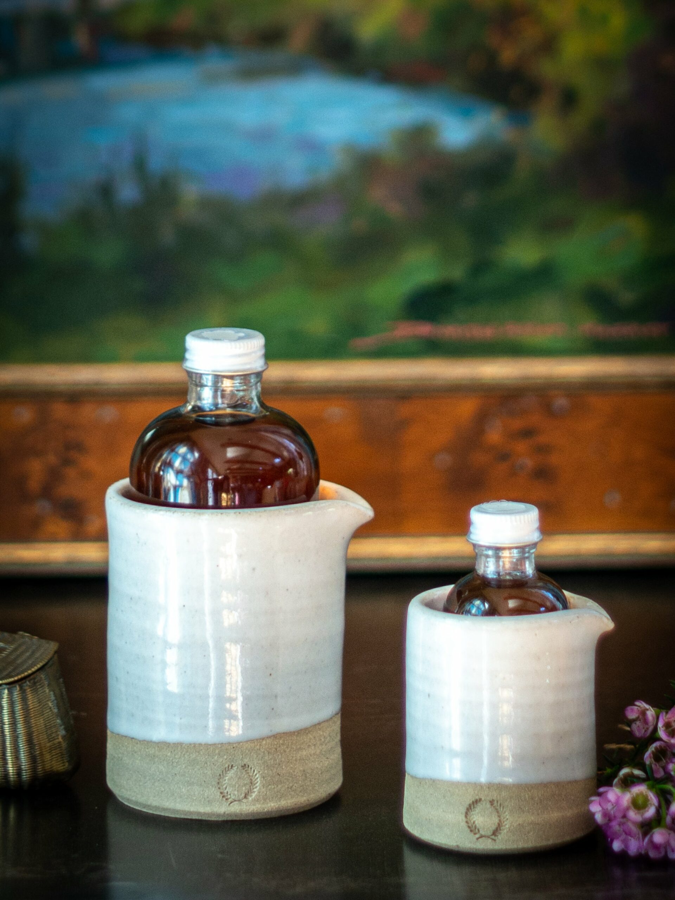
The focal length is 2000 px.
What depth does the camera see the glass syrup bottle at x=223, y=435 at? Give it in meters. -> 0.649
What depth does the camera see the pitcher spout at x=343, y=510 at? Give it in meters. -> 0.659
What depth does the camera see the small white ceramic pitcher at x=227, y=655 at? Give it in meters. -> 0.648
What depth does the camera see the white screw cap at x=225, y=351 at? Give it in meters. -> 0.645
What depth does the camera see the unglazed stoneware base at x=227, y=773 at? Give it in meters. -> 0.653
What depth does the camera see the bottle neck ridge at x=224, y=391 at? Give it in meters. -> 0.658
